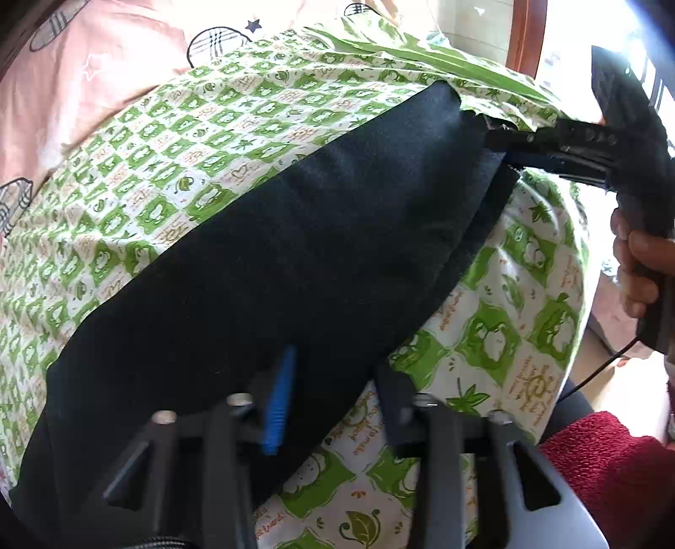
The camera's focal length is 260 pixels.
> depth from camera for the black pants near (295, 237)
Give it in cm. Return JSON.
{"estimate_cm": 13.0}
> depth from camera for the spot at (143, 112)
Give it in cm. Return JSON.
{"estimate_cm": 28.1}
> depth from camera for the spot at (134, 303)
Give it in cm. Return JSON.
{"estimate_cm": 11.3}
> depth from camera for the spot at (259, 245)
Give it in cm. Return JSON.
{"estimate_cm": 12.7}
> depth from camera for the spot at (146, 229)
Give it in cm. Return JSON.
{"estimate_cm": 19.1}
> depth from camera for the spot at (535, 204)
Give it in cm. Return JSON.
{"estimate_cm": 15.7}
